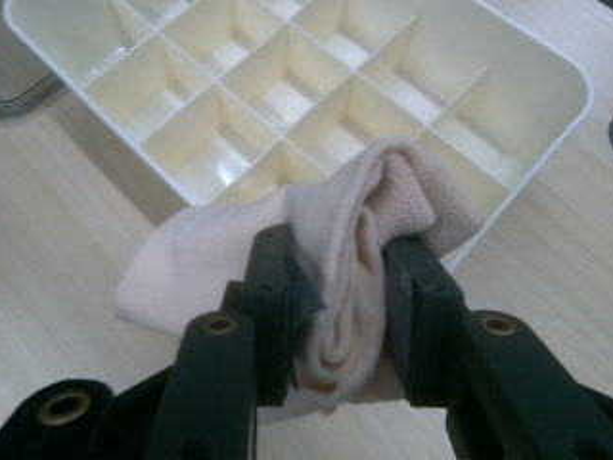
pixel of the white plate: not in frame
folded beige sock position in the image: (340, 252)
